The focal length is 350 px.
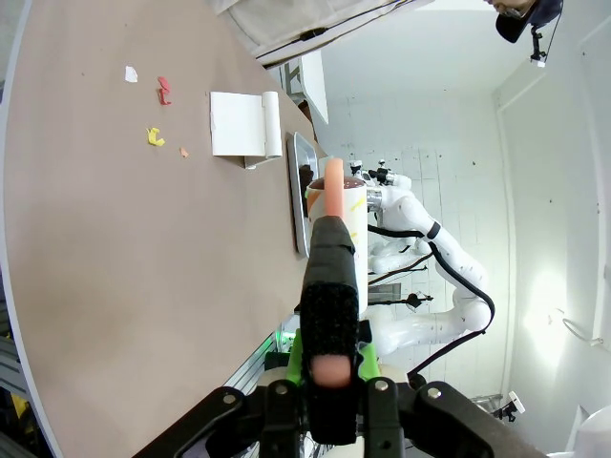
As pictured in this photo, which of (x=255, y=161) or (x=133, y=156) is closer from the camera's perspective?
(x=133, y=156)

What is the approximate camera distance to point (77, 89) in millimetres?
238

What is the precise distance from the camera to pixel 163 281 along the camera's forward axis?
36.3 cm

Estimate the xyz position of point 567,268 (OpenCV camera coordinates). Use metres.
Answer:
(2.263, 0.298, 2.384)

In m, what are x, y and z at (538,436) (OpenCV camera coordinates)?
(2.399, 2.081, 2.536)

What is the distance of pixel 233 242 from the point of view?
0.555 meters

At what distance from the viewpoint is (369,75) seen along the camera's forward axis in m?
3.694

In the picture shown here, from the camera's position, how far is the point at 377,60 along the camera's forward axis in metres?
3.359

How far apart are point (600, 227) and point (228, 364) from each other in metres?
2.685

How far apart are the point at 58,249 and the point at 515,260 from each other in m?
4.343

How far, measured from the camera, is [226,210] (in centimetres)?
53.8

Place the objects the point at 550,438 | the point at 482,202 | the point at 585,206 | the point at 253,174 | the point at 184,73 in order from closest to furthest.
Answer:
the point at 184,73 < the point at 253,174 < the point at 585,206 < the point at 550,438 < the point at 482,202

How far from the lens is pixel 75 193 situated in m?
0.244

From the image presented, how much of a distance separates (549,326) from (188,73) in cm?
355.6

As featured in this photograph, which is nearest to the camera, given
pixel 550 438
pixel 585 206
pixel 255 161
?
pixel 255 161

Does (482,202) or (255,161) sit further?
(482,202)

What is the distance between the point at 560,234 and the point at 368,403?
3314 millimetres

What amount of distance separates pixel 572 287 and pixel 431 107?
104.85 inches

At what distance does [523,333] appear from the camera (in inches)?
129.35

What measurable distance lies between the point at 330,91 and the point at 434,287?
8.897 feet

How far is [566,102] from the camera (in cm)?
213.0

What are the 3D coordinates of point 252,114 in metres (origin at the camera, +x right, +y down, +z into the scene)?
(-0.084, -0.191, 0.525)

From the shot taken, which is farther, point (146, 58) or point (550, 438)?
point (550, 438)
